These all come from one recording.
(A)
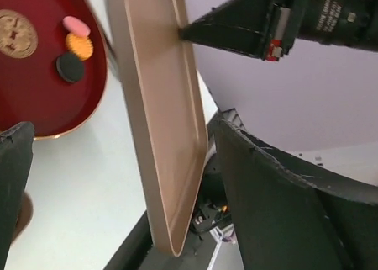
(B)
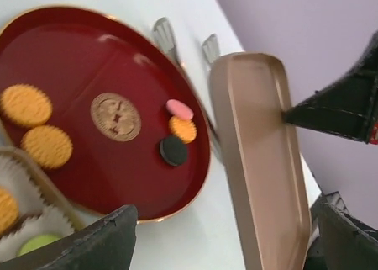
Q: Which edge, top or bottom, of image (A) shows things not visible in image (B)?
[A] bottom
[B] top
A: [A]
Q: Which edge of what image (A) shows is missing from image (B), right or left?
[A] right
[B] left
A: [A]
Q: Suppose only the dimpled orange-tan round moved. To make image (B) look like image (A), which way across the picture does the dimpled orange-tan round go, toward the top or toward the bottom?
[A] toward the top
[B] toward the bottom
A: [A]
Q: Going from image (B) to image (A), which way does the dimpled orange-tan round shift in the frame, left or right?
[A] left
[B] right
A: [A]
